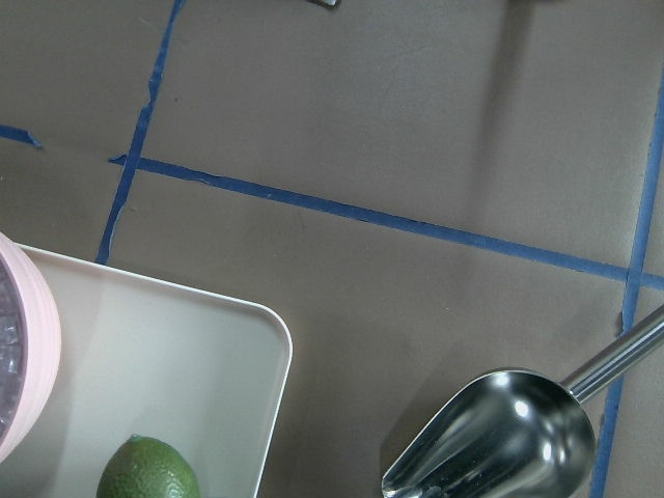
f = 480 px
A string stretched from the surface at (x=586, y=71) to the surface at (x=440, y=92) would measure twelve centimetres.
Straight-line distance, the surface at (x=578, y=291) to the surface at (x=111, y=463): thirty-six centimetres.
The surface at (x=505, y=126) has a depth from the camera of thirty-eight centimetres.
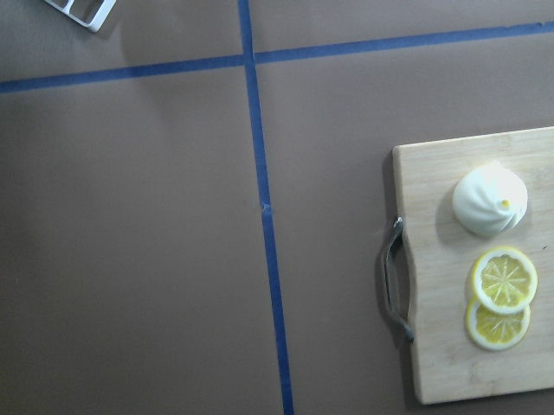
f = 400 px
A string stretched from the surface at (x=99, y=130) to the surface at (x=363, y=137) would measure twenty-three centimetres.
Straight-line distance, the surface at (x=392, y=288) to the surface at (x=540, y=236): fourteen centimetres.
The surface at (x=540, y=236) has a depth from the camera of thirty-six centimetres.
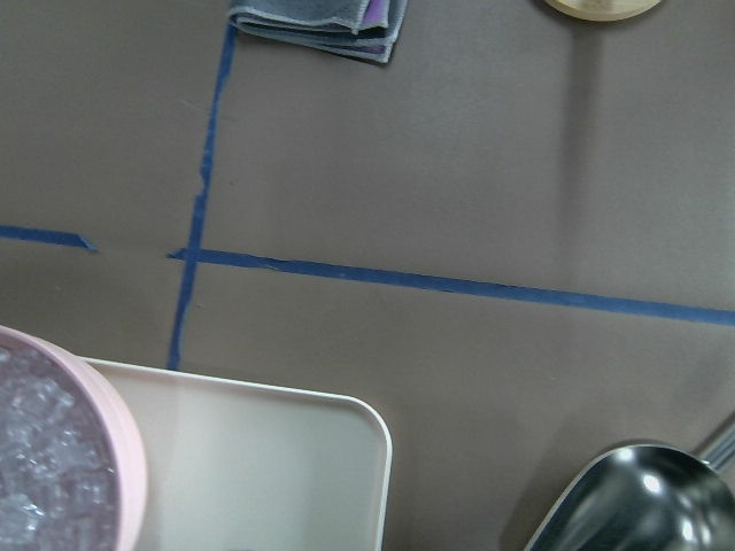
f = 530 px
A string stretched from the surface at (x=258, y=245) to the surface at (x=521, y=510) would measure twenty-six centimetres.
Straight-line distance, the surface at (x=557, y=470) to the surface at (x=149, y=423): twenty-nine centimetres.
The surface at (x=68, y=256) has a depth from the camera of forty-one centimetres.
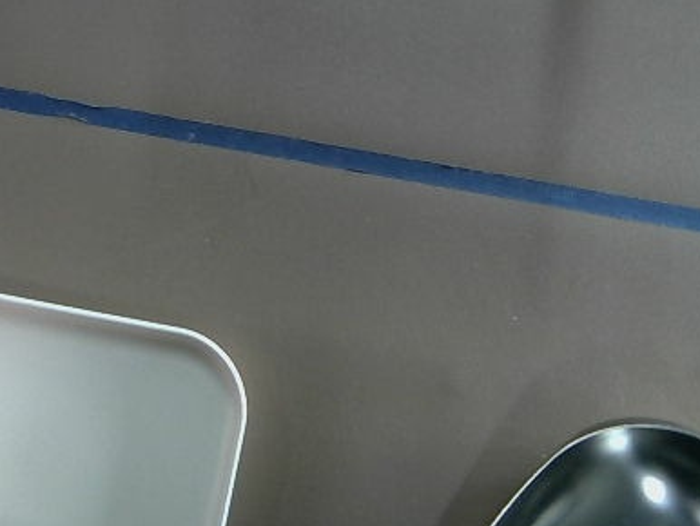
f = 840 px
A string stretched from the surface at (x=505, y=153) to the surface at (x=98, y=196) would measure eighteen centimetres.
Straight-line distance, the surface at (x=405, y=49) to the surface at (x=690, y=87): thirteen centimetres.
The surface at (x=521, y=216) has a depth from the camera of thirty-eight centimetres.
